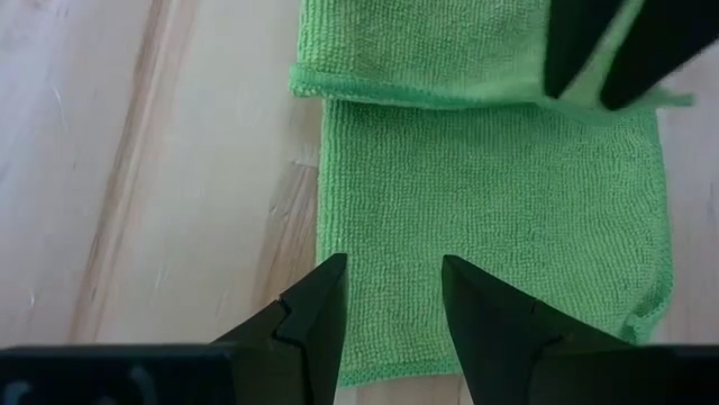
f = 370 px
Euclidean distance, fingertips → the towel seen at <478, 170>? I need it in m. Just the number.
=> 0.064
